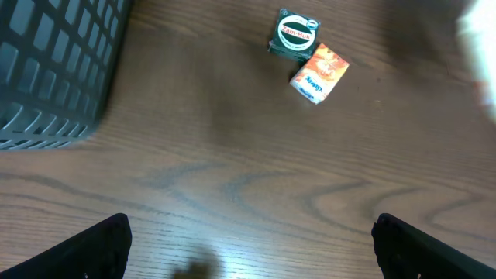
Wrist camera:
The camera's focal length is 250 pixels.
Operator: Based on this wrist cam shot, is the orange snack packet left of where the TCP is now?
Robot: No.
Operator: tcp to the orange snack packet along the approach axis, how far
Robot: Around 0.283 m.
